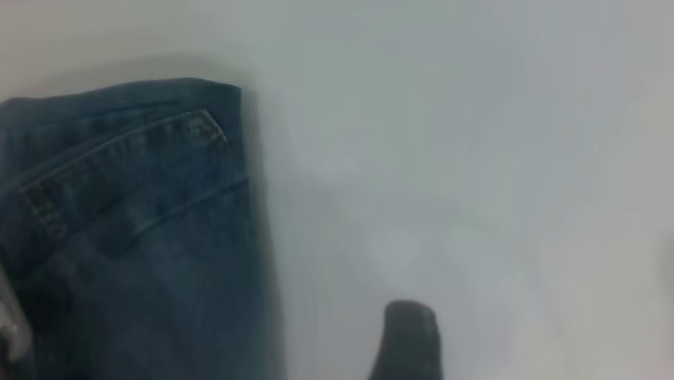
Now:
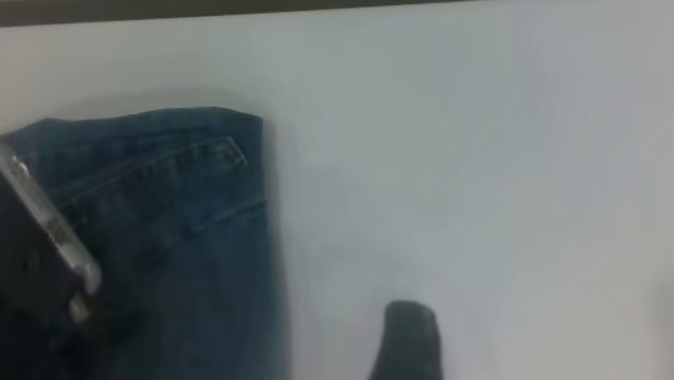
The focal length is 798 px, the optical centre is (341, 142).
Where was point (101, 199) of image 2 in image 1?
[69, 182]
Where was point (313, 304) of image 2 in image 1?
[301, 289]
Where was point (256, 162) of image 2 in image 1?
[235, 136]
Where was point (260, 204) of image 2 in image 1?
[240, 182]
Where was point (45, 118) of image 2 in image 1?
[12, 98]
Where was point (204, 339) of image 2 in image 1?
[183, 332]
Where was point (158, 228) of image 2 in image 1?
[130, 211]
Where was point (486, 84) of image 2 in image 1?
[484, 40]
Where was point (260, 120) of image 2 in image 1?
[238, 90]
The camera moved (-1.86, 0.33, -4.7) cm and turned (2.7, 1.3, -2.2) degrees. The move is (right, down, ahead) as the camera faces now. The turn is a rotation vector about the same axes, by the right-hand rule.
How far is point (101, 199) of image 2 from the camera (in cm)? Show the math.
Match in image 1: (69, 182)
Lens distortion: small
Without the rotation = (69, 182) rotated by (-2.7, -1.3, 2.2) degrees = (46, 209)
Shift in x = 46 - 101 = -55 px
Pixels from centre = 46 - 341 = -295 px
Depth = (focal length * move right - pixels from centre * move ahead) / shift = (798 * (-1.86) - (-295) * (-4.7)) / (-55) = (-1484.28 - 1386.5) / (-55) = -2870.78 / (-55) = 52.2 cm
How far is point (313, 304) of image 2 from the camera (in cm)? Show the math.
Match in image 1: (301, 289)
Lens distortion: small
Without the rotation = (301, 289) rotated by (-2.7, -1.3, 2.2) degrees = (276, 326)
Shift in x = 276 - 313 = -37 px
Pixels from centre = 276 - 341 = -65 px
Depth = (focal length * move right - pixels from centre * move ahead) / shift = (798 * (-1.86) - (-65) * (-4.7)) / (-37) = (-1484.28 - 305.5) / (-37) = -1789.78 / (-37) = 48.4 cm
